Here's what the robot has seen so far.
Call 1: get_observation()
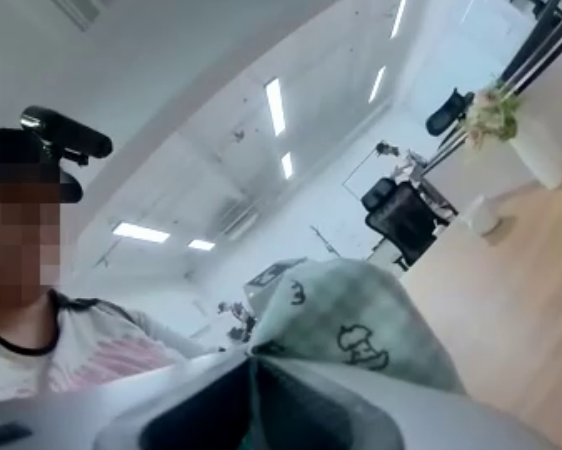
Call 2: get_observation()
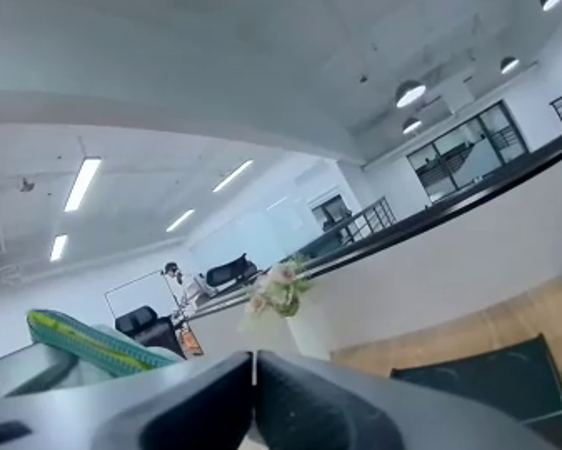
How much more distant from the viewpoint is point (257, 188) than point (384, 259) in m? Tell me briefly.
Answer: by 4.86 meters
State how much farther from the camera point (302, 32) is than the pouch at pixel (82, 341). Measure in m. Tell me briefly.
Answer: 2.79 meters farther.
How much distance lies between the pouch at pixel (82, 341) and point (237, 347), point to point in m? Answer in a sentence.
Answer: It comes to 0.87 meters.
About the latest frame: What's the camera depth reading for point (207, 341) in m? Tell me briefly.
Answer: Roughly 0.98 meters.
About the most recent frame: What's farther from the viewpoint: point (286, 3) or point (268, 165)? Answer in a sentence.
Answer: My answer is point (268, 165).
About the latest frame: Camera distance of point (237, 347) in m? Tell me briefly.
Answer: Looks like 0.90 meters.
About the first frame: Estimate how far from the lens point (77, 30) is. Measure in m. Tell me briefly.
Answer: 1.28 meters.
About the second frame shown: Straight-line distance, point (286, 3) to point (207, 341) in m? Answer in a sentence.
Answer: I'd say 3.43 meters.
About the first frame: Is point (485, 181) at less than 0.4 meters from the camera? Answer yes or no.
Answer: No.
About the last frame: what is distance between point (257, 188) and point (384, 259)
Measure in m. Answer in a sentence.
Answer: It's about 5.00 meters.
